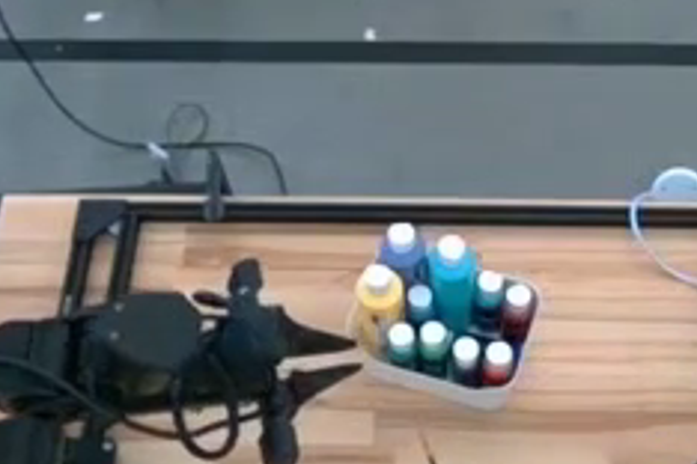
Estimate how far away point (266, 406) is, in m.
0.785
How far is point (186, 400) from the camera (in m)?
0.758
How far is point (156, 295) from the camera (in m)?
0.688
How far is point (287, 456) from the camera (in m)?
0.750
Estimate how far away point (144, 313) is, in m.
0.679
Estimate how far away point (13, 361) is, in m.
0.713
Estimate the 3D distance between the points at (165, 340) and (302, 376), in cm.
13.9
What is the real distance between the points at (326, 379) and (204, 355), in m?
0.104
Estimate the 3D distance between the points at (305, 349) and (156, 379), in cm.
16.2
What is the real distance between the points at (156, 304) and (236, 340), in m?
0.072
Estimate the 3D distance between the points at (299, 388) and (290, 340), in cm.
5.5
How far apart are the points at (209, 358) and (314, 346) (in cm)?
10.1
